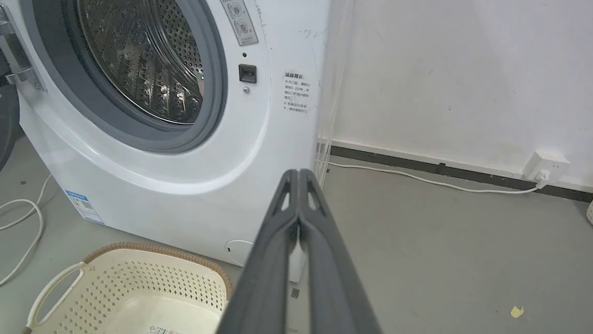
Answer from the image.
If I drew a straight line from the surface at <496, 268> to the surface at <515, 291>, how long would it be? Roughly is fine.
About 0.06 meters.

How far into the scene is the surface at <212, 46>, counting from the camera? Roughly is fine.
About 0.30 meters.

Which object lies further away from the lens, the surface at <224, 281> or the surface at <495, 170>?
The surface at <495, 170>.

